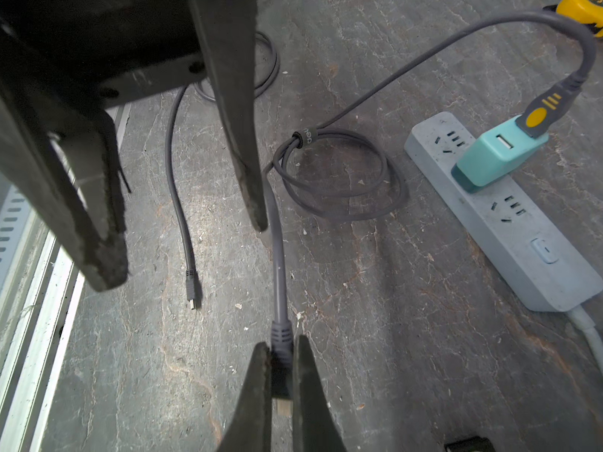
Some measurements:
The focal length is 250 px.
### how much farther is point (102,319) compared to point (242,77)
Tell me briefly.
5.9 inches more distance.

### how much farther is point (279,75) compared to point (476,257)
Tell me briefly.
2.8 inches more distance.

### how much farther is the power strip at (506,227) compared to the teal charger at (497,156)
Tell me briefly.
1.2 inches more distance.

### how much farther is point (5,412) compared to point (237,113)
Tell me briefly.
4.9 inches more distance.

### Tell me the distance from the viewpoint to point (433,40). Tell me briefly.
It's 12.8 inches away.

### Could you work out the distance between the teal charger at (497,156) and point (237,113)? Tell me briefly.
Approximately 7.7 inches.

